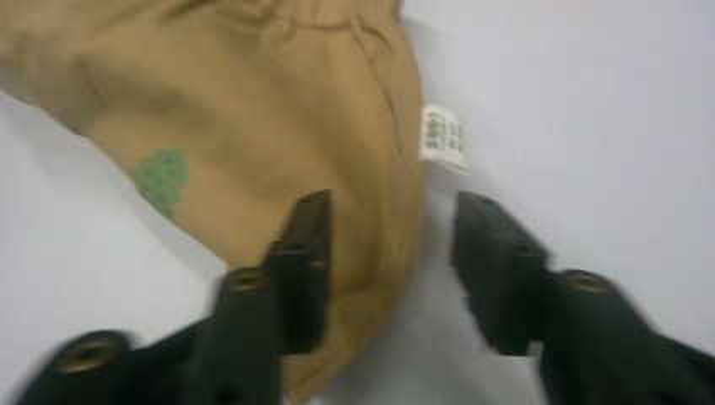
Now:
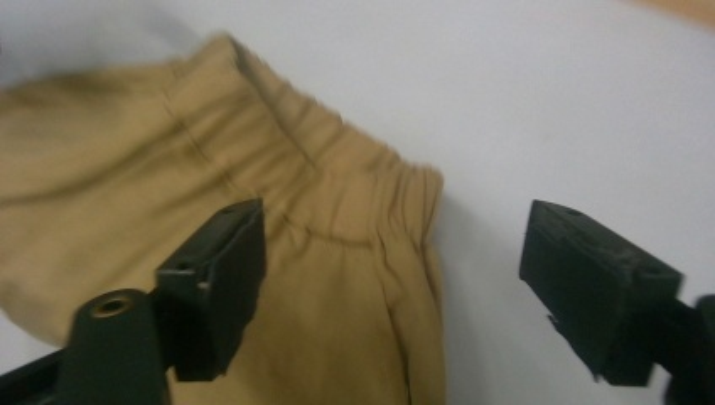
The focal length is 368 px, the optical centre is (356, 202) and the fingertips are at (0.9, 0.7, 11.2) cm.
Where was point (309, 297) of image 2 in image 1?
[301, 73]
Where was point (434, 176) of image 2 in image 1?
out of view
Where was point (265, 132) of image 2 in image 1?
out of view
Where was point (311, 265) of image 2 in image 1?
[299, 48]
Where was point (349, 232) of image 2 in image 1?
[329, 18]
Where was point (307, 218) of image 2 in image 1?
[291, 13]
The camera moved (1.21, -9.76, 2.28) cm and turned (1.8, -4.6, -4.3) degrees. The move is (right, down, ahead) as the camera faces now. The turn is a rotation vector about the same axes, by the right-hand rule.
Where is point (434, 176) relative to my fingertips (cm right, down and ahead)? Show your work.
In image 1: out of view, so can't triangulate
Depth ≈ 17.8 cm
Right of the camera = (x − centre x) × depth ÷ focal length = (434 − 356) × 17.8 ÷ 368 = 3.8 cm
Down from the camera = (y − centre y) × depth ÷ focal length = (176 − 202) × 17.8 ÷ 368 = -1.3 cm
From the fingertips = (right, down, depth) − fingertips = (3.8, -1.3, 17.8) − (0.9, 0.7, 11.2) = (2.9, -2.0, 6.6) cm
Is that point where the fingertips would close? no
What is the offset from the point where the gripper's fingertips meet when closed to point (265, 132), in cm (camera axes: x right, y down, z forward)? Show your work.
In image 1: out of view, so can't triangulate
Depth ≈ 18.0 cm
Right of the camera = (x − centre x) × depth ÷ focal length = (265 − 356) × 18.0 ÷ 368 = -4.5 cm
Down from the camera = (y − centre y) × depth ÷ focal length = (132 − 202) × 18.0 ÷ 368 = -3.4 cm
From the fingertips = (right, down, depth) − fingertips = (-4.5, -3.4, 18.0) − (0.9, 0.7, 11.2) = (-5.4, -4.1, 6.8) cm
Is that point where the fingertips would close? no
